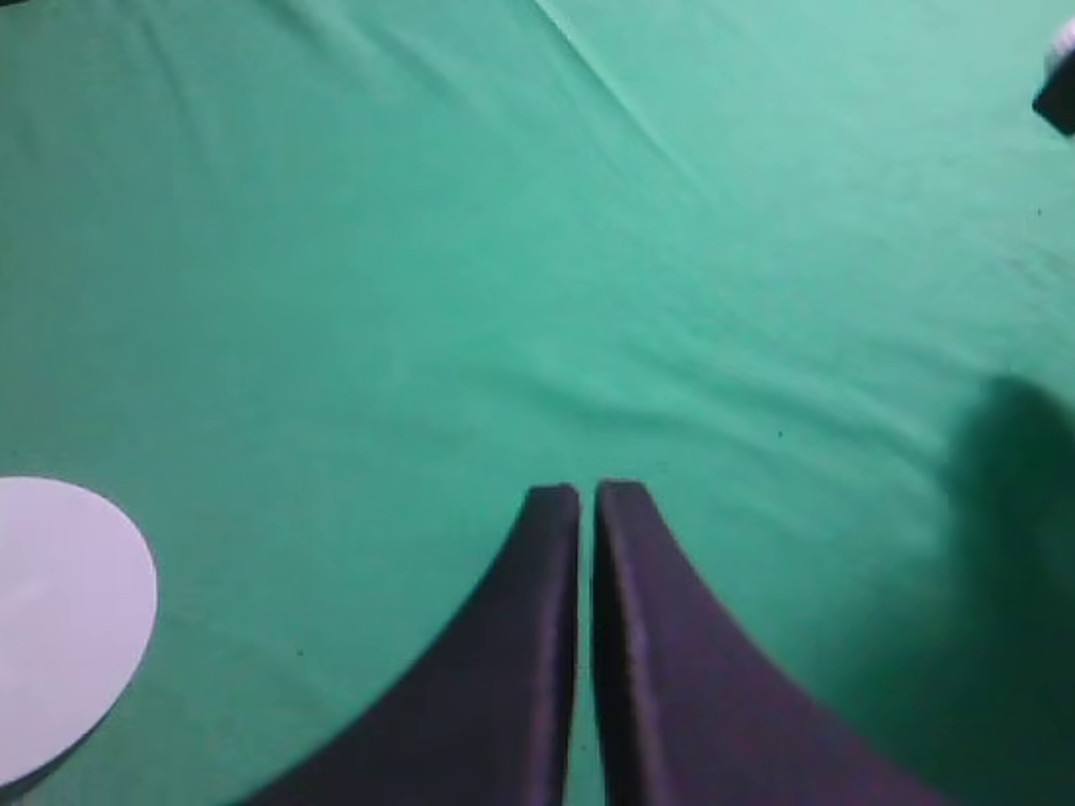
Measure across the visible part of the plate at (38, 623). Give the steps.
Physical size ≈ 10.7 cm
Edge pixels: (53, 481), (53, 760)
Size in pixels = 760 − 481 = 279 px
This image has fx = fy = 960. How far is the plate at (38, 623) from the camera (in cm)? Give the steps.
Depth = focal length × physical size ÷ size in pixels = 960 × 10.7 ÷ 279 = 36.8 cm
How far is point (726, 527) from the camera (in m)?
0.383
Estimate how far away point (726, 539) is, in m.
0.380
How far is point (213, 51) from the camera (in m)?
0.572
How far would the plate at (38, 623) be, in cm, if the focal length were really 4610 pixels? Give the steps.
Depth = focal length × physical size ÷ size in pixels = 4610 × 10.7 ÷ 279 = 176.8 cm
